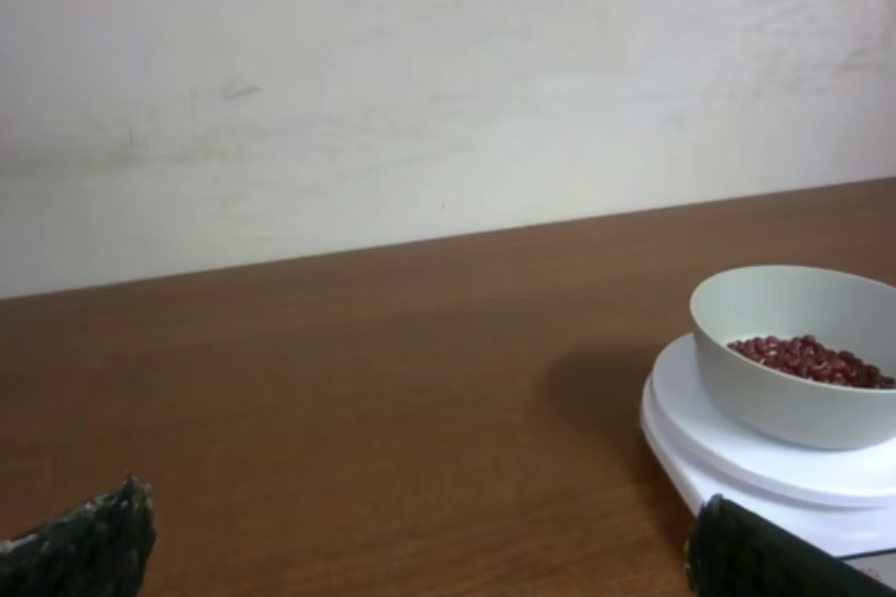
Would a 400 millimeters advance of the TCP along its approach vector fall short of the bowl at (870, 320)? Return a boolean.
=> False
My fingers vs the scale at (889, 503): how far apart, left to right, in mm?
=> right by 208
The scale — how far ahead of the fingertips along the approach axis, in mm? Digits only.
=> 126
sideways move needed to align with the bowl, in mm?
=> right by 239
